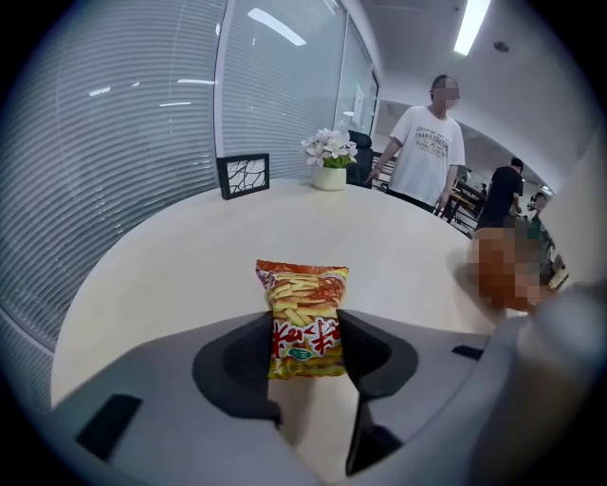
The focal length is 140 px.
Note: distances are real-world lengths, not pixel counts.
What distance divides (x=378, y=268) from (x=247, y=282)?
182 millimetres

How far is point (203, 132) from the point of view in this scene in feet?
1.254

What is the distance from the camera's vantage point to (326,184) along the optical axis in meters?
0.460

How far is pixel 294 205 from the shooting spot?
13.61 inches

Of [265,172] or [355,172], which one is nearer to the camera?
[265,172]

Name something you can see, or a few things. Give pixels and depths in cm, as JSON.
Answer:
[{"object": "orange snack bag", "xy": [303, 318], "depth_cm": 9.7}]

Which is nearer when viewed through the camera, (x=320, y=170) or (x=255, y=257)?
(x=255, y=257)

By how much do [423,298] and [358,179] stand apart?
1497mm

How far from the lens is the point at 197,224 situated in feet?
0.818

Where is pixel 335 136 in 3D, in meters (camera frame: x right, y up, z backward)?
(0.098, 0.328, -0.375)

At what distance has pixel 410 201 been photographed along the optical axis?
0.898m

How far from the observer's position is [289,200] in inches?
14.59

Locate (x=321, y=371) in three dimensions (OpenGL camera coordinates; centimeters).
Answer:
(1.4, -9.9, -8.7)

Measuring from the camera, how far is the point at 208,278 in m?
0.156

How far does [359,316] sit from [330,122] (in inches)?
56.50

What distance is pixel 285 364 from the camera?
0.089 metres

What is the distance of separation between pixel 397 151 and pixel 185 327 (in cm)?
131.4
